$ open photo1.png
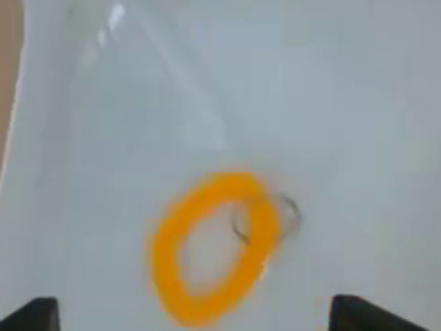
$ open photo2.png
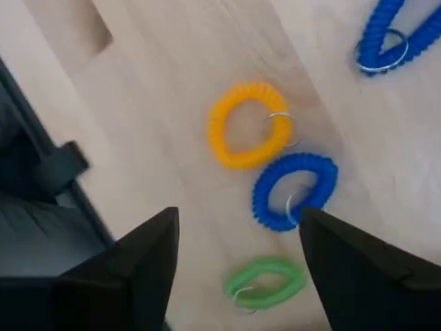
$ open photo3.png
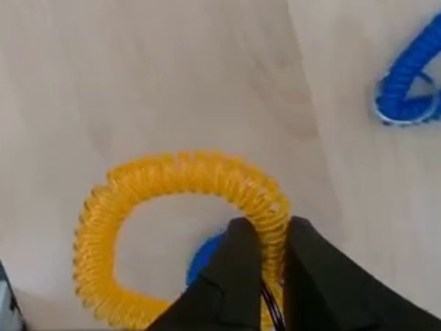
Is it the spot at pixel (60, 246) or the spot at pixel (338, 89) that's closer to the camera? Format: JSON {"answer": "spot at pixel (338, 89)"}
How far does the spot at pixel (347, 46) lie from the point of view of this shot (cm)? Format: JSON {"answer_cm": 17.5}
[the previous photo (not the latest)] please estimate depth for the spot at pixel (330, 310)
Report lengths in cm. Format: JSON {"answer_cm": 8.4}
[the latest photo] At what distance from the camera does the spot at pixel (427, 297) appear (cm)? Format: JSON {"answer_cm": 19.1}
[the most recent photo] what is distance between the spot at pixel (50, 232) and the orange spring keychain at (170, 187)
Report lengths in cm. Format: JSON {"answer_cm": 15.8}
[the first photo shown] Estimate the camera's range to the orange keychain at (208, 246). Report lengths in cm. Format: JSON {"answer_cm": 23.4}
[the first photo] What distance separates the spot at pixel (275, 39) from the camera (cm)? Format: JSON {"answer_cm": 23.0}
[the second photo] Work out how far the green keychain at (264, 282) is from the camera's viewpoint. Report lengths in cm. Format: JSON {"answer_cm": 20.3}
